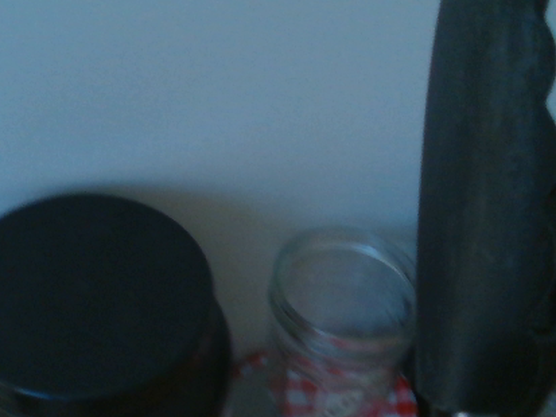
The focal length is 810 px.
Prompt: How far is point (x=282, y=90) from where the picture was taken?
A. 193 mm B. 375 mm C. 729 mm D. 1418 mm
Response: B

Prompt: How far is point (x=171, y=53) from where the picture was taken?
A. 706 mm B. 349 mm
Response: B

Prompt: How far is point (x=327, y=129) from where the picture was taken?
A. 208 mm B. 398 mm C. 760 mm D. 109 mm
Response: B

